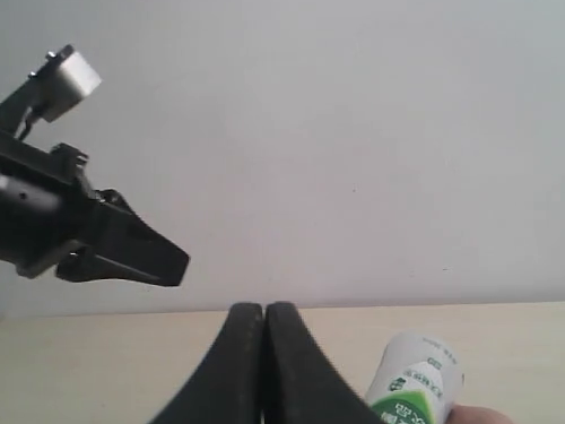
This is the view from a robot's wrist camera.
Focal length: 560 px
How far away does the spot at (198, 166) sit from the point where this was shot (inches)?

31.4 in

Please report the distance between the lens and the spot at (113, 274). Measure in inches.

13.2 in

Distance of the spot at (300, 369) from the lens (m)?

0.089 m

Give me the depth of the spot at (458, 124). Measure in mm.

666 mm

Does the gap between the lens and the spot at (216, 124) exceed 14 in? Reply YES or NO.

YES

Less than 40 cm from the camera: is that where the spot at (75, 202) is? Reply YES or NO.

YES

